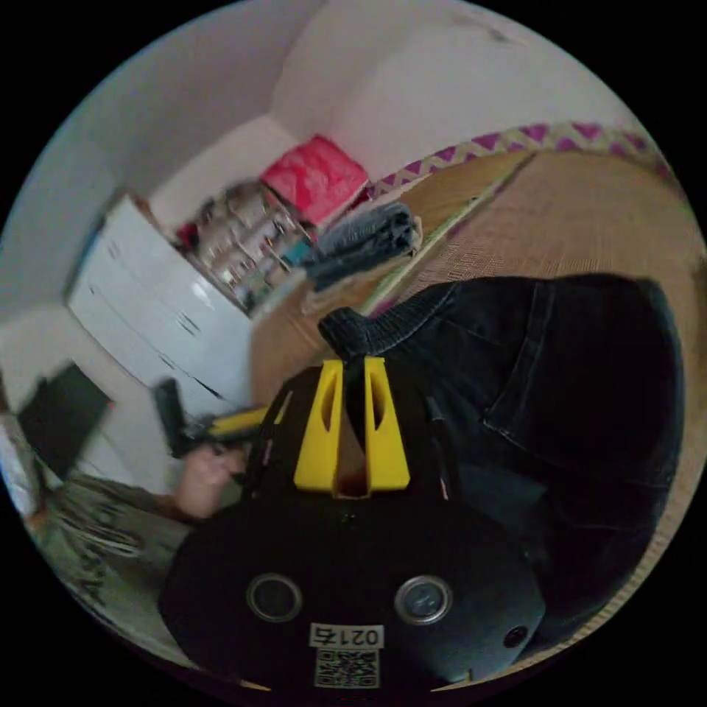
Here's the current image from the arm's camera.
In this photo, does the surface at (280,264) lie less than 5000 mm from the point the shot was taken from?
Yes

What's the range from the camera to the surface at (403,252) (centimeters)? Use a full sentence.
In this image, the depth of the surface at (403,252) is roughly 72.0 cm.

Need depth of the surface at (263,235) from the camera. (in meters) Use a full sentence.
Looking through the camera, the surface at (263,235) is about 2.827 m away.

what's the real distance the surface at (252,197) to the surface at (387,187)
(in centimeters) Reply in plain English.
Straight-line distance, the surface at (252,197) to the surface at (387,187): 212.3 cm.

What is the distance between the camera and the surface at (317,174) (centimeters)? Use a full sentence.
Seen from the camera, the surface at (317,174) lies at a depth of 223.3 cm.

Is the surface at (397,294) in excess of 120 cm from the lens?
No

